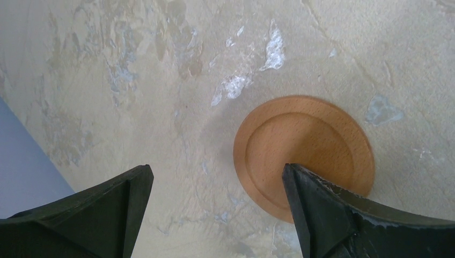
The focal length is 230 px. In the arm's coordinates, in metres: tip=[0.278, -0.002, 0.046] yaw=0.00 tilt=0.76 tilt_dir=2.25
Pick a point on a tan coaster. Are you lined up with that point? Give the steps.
Tan coaster: at (298, 130)
Going straight down, the gripper lands at: (239, 156)
Error right in the picture ≈ 0.041 m
Error up in the picture ≈ 0.025 m
Picture right, in the arm's axes = (cos(yaw), sin(yaw)) = (cos(0.00), sin(0.00)) = (1.000, 0.000)
Picture up, in the arm's axes = (-sin(yaw), cos(yaw)) = (0.000, 1.000)
Move = error right * picture right + error up * picture up = 0.041 * (1.000, 0.000) + 0.025 * (0.000, 1.000) = (0.041, 0.025) m
New position = tip + move = (0.278, -0.002) + (0.041, 0.025) = (0.319, 0.023) m
Distance to move = sqrt(0.041^2 + 0.025^2) = 0.048 m
Lined up (within 0.02 m)? 0.048 >= 0.02, so no
